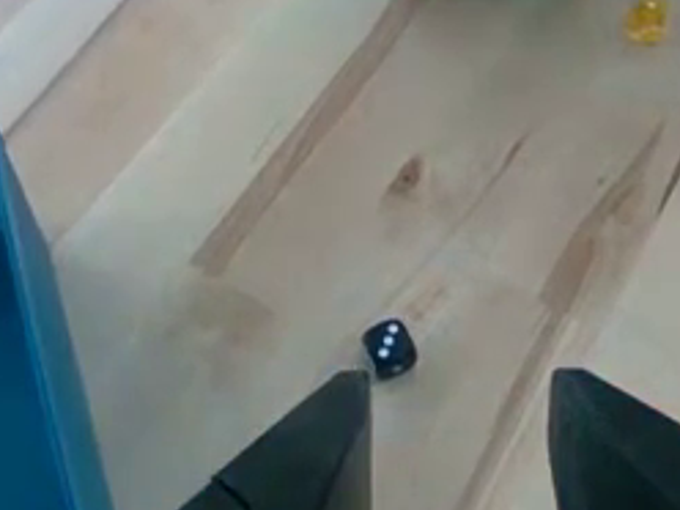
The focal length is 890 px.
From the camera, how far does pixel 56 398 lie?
0.723 ft

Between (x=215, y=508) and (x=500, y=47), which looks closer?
(x=215, y=508)

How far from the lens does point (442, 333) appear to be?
0.945 feet

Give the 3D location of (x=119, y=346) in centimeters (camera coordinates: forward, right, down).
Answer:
(29.4, -7.2, 3.0)

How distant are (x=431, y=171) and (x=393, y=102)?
3.4 centimetres

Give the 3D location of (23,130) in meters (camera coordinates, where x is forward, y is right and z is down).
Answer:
(0.339, -0.119, -0.047)

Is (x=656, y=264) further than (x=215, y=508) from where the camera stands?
Yes

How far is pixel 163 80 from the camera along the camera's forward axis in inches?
13.64

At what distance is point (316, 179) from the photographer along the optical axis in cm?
32.0

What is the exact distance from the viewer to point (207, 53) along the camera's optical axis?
13.85 inches

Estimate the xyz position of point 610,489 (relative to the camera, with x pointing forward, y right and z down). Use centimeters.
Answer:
(8.4, 2.6, 2.2)

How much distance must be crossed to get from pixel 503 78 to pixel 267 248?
0.369 ft

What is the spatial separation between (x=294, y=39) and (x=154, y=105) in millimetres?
61

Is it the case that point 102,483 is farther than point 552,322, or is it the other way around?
point 552,322

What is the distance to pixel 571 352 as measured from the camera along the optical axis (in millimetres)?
281

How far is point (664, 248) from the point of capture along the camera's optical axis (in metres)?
0.297

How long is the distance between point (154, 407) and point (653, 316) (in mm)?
163

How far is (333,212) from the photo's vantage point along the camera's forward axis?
313mm

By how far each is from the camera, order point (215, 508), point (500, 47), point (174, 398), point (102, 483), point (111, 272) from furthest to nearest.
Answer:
point (500, 47) → point (111, 272) → point (174, 398) → point (102, 483) → point (215, 508)

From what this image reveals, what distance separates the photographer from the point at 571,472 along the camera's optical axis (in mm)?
95

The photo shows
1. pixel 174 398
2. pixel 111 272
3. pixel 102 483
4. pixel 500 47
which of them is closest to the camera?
pixel 102 483

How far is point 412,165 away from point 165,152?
0.091 metres
